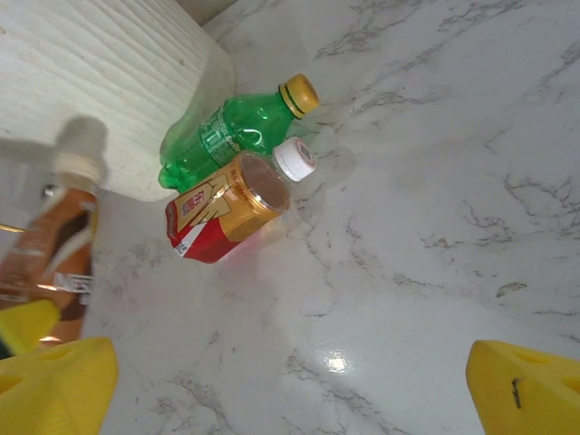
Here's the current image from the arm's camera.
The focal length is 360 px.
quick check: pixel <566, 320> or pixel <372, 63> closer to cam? Pixel <566, 320>
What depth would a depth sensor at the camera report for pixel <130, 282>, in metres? 0.415 metres
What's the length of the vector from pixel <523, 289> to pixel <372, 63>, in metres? 0.203 metres
